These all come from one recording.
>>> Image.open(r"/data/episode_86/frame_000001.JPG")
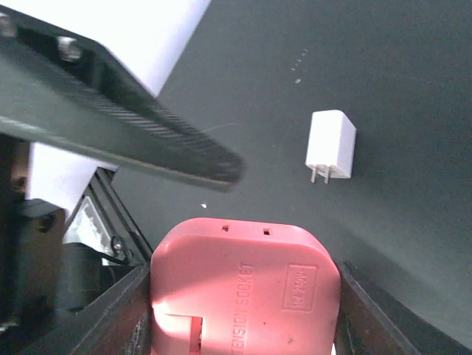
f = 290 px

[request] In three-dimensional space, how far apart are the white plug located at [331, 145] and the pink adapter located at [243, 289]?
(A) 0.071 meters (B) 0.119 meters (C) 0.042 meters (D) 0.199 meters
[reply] D
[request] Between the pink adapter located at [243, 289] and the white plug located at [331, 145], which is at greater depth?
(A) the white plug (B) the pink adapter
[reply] A
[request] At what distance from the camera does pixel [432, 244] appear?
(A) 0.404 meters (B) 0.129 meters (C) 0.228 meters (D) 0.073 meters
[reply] C
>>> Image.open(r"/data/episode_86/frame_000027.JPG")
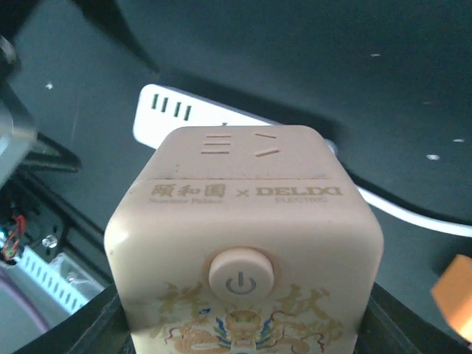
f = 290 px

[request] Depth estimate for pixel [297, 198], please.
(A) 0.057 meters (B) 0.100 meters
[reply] A
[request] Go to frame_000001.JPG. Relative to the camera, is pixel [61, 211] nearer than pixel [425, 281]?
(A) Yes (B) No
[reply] A
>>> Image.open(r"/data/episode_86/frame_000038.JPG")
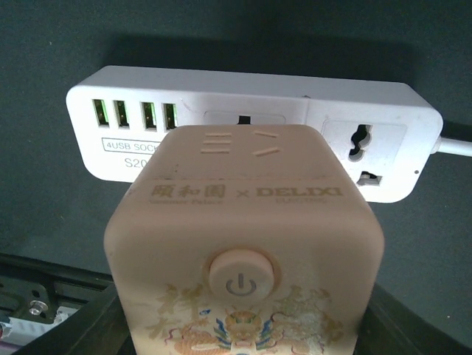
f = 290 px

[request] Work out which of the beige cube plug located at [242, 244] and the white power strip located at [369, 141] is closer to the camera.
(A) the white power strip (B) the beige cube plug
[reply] B
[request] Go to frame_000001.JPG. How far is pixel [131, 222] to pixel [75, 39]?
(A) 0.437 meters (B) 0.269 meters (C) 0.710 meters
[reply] A
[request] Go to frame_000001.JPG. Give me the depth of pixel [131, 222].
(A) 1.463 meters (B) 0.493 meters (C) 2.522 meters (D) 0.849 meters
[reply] B
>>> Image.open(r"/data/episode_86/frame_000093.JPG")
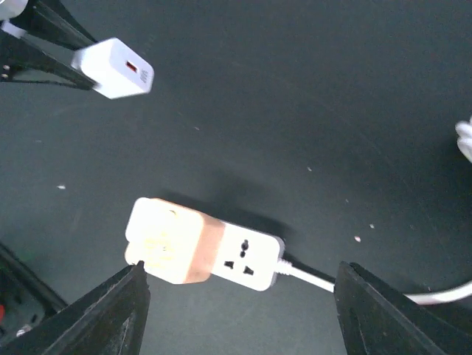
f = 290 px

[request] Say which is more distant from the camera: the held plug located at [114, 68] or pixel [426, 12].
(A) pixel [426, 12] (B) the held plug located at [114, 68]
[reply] A
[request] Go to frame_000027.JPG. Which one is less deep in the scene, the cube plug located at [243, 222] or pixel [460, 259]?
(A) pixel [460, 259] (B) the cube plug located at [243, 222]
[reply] B
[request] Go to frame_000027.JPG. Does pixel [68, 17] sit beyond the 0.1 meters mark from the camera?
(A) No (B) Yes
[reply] B
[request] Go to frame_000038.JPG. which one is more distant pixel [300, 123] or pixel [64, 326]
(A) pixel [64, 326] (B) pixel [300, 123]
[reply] B
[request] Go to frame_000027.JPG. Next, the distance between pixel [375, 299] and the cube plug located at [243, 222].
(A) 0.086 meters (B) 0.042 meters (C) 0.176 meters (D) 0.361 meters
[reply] B
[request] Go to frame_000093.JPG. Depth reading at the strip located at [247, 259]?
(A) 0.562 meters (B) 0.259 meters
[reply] B
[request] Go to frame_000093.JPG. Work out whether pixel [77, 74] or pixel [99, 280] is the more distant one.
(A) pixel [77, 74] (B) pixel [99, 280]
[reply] B
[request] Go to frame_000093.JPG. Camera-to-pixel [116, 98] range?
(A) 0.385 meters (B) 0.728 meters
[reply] A
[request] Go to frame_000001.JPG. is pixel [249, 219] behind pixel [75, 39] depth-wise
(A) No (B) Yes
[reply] B
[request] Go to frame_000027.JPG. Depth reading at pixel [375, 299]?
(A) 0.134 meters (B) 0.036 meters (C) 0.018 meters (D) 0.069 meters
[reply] D
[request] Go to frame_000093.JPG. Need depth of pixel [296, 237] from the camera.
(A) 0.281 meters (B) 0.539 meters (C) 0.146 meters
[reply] A
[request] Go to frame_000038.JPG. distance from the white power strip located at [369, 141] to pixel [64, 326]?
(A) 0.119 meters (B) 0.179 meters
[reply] A
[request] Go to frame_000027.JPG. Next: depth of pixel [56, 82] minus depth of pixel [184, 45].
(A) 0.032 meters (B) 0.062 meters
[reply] B
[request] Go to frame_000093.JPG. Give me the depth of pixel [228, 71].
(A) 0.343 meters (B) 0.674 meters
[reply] A
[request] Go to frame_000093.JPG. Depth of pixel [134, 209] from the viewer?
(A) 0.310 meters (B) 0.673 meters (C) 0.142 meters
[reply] A
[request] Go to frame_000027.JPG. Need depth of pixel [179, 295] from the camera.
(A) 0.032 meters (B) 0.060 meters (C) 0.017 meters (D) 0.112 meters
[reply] B
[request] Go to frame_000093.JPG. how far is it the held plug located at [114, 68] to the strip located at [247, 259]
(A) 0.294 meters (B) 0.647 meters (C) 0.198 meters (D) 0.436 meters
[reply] C
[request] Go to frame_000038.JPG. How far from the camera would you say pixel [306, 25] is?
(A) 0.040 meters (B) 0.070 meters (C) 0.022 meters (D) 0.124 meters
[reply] D
